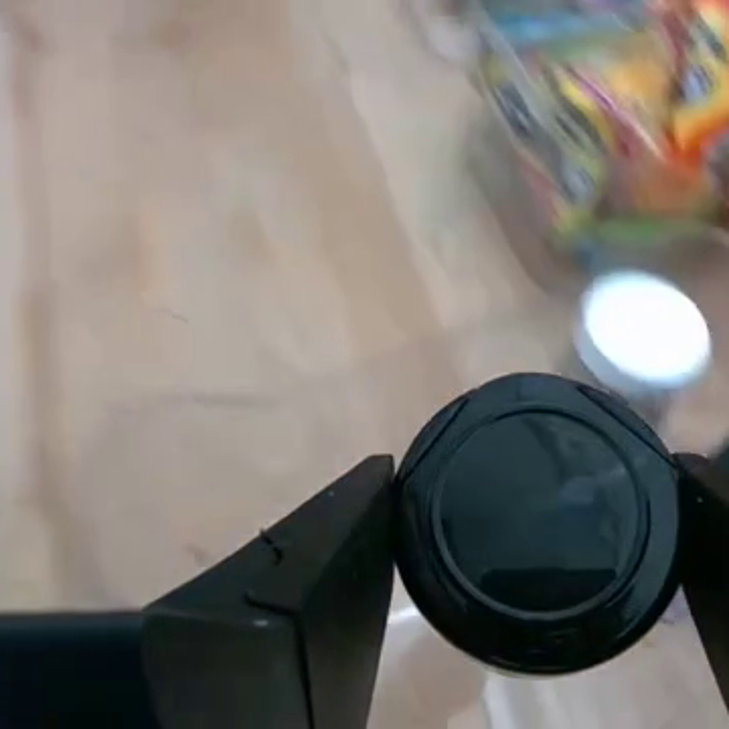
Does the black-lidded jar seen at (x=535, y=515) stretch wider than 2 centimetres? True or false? True
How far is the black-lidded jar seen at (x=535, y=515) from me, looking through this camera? 4 inches
